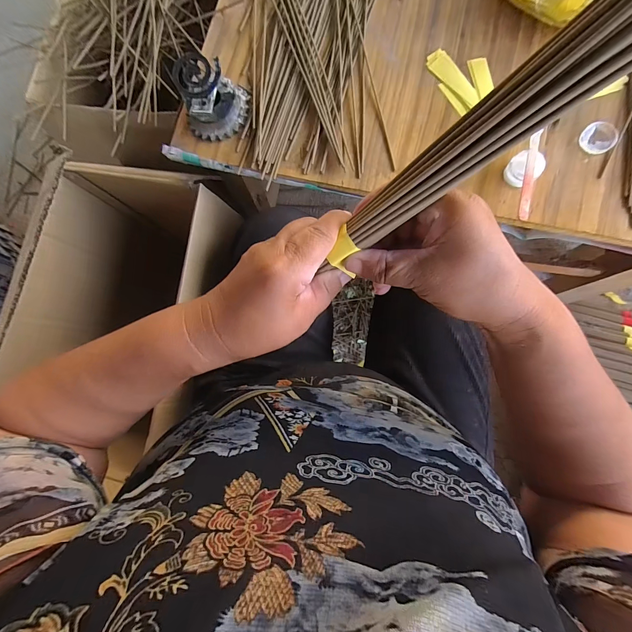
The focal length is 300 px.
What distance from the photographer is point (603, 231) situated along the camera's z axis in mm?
363

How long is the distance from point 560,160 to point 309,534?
19.14 inches

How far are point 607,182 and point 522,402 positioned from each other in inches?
13.18

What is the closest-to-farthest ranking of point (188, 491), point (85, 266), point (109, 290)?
point (188, 491), point (85, 266), point (109, 290)

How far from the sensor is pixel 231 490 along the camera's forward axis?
0.531ft

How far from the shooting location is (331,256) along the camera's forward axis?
202 mm

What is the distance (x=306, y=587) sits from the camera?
0.128m

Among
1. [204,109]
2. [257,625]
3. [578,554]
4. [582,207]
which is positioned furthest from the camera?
[204,109]

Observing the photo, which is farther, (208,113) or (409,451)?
(208,113)

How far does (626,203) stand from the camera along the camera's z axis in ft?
1.186

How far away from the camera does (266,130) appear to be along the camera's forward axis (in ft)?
1.367

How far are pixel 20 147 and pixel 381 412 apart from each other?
4.518 ft

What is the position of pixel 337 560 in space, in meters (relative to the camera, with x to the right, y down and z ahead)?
(0.010, 0.112, 0.140)

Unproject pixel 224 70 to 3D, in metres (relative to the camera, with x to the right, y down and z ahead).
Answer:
(-0.131, -0.352, 0.438)

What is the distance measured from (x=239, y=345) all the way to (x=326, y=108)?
37.5 cm

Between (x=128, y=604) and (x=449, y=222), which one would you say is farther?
(x=449, y=222)

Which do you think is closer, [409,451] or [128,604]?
[128,604]

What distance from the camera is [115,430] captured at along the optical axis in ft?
0.773

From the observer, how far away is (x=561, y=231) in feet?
1.218

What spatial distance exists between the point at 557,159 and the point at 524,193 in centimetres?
8.0

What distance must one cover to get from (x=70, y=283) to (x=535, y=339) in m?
0.678

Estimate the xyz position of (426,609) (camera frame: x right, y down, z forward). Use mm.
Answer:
(41, 111, 115)

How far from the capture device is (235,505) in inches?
6.08
